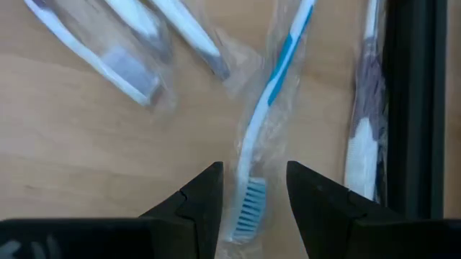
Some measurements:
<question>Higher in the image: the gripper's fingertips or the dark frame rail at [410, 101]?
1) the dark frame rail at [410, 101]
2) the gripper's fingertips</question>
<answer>1</answer>
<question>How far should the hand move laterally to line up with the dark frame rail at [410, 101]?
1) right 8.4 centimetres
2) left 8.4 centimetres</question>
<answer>1</answer>
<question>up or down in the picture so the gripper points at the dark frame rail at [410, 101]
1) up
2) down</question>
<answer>1</answer>
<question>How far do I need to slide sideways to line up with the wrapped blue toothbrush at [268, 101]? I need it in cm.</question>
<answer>Right 0.8 centimetres.</answer>
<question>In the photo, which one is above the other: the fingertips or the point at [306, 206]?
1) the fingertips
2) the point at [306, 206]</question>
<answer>1</answer>
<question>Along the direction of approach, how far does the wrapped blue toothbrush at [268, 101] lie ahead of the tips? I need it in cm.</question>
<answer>2.2 centimetres.</answer>
